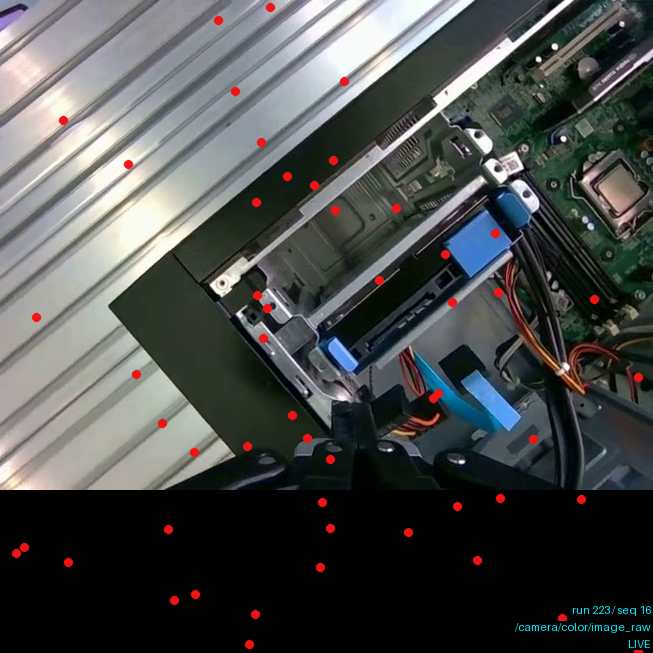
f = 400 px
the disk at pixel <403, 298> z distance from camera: 19.2 cm
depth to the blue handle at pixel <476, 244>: 18.8 cm
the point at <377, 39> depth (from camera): 34.6 cm
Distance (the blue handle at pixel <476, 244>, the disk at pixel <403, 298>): 4.3 cm
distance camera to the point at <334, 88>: 34.5 cm
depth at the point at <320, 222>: 34.1 cm
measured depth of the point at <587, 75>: 32.8 cm
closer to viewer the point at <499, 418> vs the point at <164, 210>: The point at <499, 418>
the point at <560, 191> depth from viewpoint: 33.5 cm
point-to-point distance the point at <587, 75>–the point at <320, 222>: 25.0 cm
